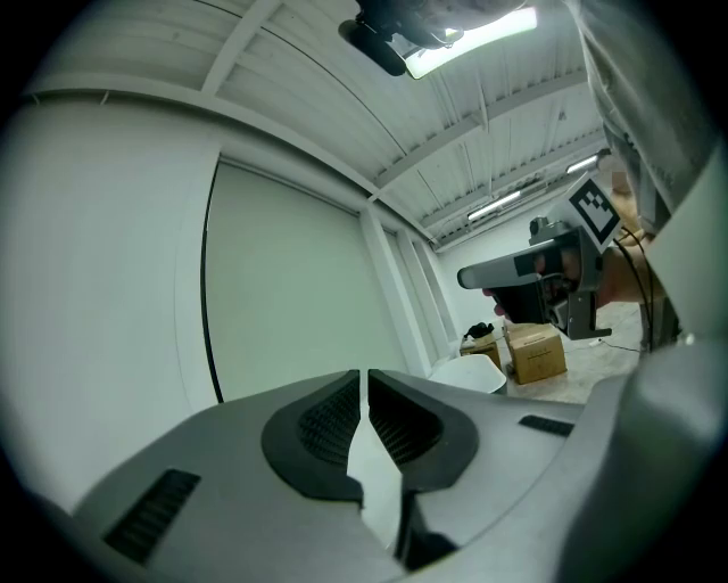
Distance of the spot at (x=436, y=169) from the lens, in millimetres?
2042 mm
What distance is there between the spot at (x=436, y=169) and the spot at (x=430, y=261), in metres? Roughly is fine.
1.91 m
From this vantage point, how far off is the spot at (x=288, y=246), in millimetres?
1076 mm
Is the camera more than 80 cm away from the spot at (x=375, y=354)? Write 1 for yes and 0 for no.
1
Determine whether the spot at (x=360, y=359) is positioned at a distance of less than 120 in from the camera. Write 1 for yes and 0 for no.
1
